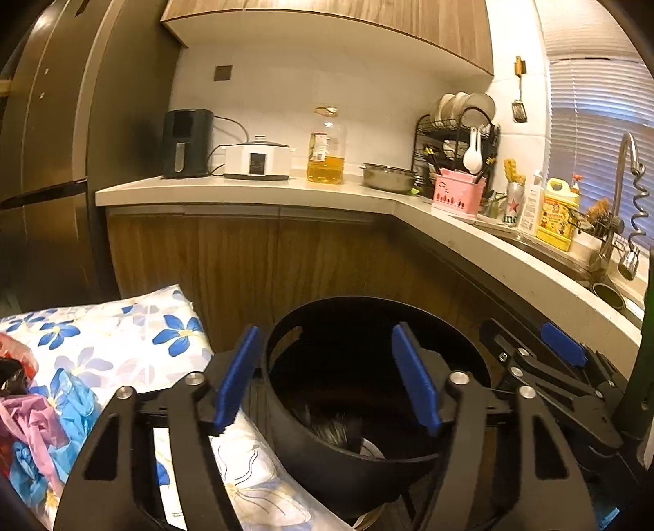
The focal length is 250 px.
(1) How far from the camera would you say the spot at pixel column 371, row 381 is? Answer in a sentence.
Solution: From the viewpoint of this photo, the spot at pixel column 371, row 381 is 0.342 m away.
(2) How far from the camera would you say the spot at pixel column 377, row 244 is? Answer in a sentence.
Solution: From the viewpoint of this photo, the spot at pixel column 377, row 244 is 0.803 m away.
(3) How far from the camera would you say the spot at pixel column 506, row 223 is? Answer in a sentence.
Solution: From the viewpoint of this photo, the spot at pixel column 506, row 223 is 0.792 m away.
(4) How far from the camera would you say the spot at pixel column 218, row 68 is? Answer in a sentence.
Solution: From the viewpoint of this photo, the spot at pixel column 218, row 68 is 0.889 m away.
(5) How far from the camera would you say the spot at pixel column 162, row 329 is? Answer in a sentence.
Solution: From the viewpoint of this photo, the spot at pixel column 162, row 329 is 0.318 m away.
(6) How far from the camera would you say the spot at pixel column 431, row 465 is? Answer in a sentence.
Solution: From the viewpoint of this photo, the spot at pixel column 431, row 465 is 0.123 m away.
